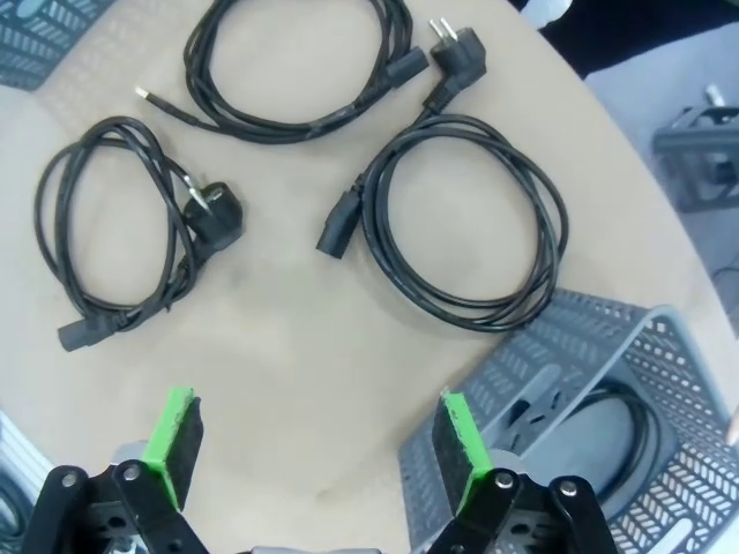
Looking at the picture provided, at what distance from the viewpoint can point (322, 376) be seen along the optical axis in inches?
12.39

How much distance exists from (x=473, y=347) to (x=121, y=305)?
11.04 inches

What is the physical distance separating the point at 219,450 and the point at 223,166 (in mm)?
228

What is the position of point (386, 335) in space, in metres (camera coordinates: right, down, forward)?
(0.011, 0.035, 0.313)

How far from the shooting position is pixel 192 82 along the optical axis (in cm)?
25.5

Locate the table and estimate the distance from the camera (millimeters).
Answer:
(300, 358), 311 millimeters

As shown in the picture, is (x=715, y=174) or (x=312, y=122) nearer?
(x=312, y=122)

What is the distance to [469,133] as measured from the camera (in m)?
0.272

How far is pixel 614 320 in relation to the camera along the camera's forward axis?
0.220m

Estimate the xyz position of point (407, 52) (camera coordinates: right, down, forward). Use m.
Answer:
(0.024, -0.160, 0.255)

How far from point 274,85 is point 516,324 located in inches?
9.85

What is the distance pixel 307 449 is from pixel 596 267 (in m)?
0.284

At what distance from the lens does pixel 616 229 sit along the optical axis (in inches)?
12.35

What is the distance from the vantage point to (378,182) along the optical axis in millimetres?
281

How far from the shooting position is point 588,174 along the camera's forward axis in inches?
11.94

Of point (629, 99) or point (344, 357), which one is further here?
point (629, 99)

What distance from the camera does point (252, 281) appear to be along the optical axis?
11.70 inches

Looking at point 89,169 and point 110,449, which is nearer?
point 89,169
